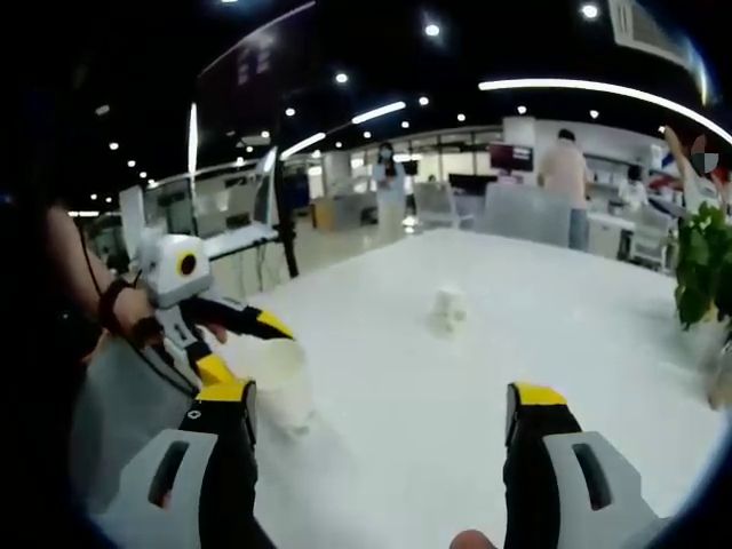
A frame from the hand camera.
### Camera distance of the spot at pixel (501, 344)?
roughly 13.8 inches

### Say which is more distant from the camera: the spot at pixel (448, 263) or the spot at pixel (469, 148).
the spot at pixel (469, 148)

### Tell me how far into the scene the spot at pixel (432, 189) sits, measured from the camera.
roughly 80.8 inches

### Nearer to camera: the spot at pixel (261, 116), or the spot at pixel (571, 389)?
the spot at pixel (571, 389)

